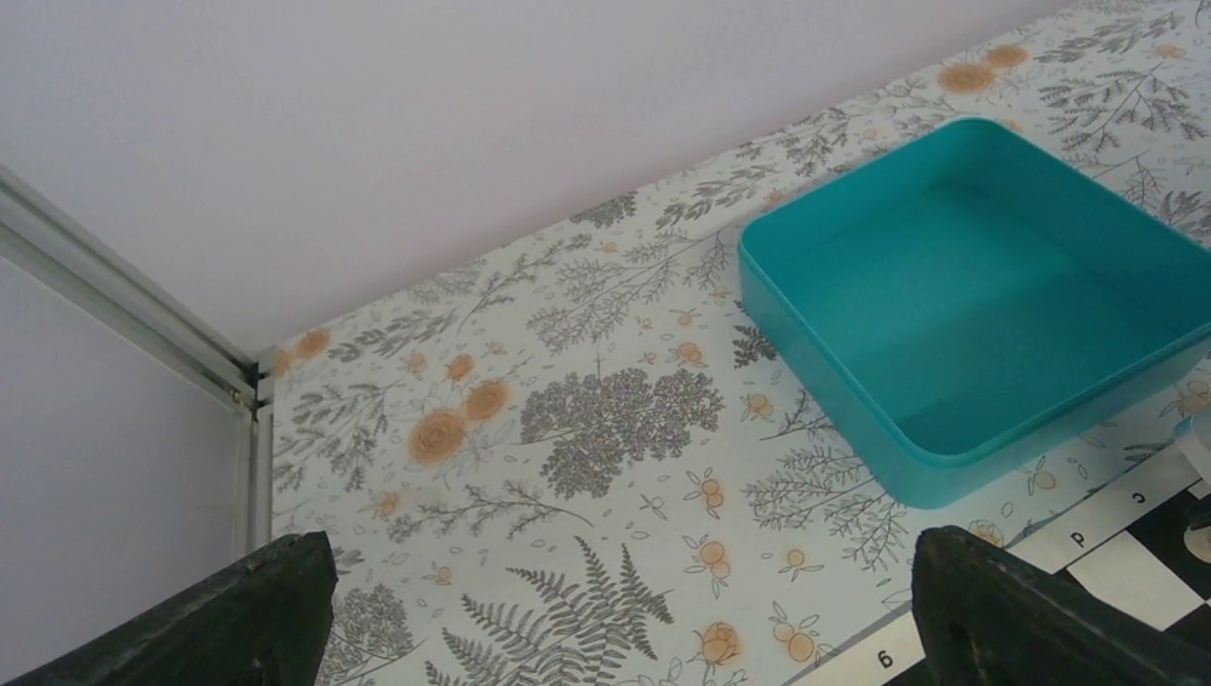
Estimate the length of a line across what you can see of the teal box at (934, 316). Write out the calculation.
Actual size ~ 19.6 cm
Opposite edges: (805, 387), (1138, 207)
Size in pixels = sqrt((1138 - 805)**2 + (387 - 207)**2) = 379 px
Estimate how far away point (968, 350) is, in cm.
35.8
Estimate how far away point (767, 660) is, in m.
0.294
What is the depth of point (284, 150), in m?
0.414
